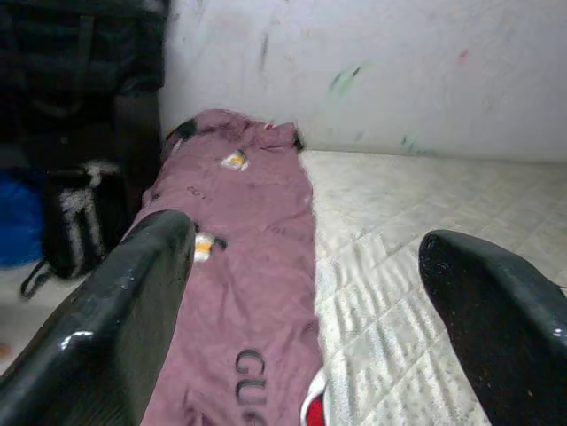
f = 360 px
[request] If I drew a straight line from point (x=175, y=214) to point (x=45, y=209), how long would it be (cm)? Roughly is fine. Write numbers in words.
[reply] One hundred twenty-eight centimetres
[request] Point (x=342, y=259) and point (x=377, y=400): which of them is farther from the lens?
[reply] Point (x=342, y=259)
[request] Find the distance between point (x=45, y=209) and the camera. (in cm) Roughly is fine. Write numbers in words.
[reply] One hundred fourteen centimetres
[request] Point (x=175, y=214): less than 4 centimetres from camera? Yes or no?
[reply] No
[request] What's the as-the-crow-flies distance from point (x=287, y=203) to point (x=116, y=99) (cm)? Roughly is fine. Write numbers in words.
[reply] Fifty-six centimetres
[request] Tell me the distance between the camera and point (x=263, y=312). (in cm) Roughly is fine. Write numbers in words.
[reply] Sixty centimetres
[request] distance from camera to point (x=287, y=203) (cm)? Roughly is fine. Write numbers in words.
[reply] Ninety-five centimetres
[request] What's the depth of point (x=116, y=99) in this frame (cm)? Roughly is fine. Write numbers in words.
[reply] One hundred one centimetres
